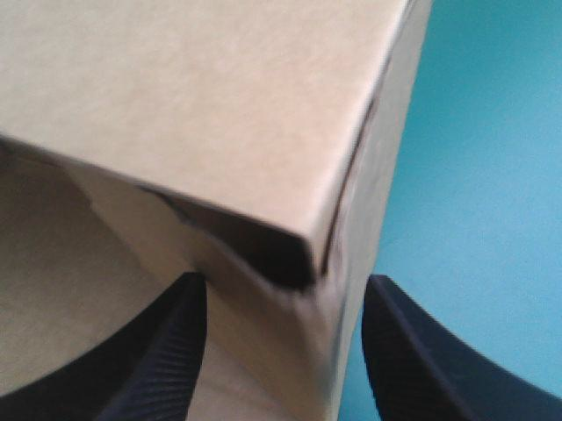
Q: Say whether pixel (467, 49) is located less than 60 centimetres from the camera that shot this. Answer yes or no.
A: Yes.
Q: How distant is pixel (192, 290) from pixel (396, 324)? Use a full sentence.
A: The straight-line distance between pixel (396, 324) and pixel (192, 290) is 0.047 metres.
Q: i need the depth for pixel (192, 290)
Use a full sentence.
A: From the viewpoint of this photo, pixel (192, 290) is 0.104 metres away.
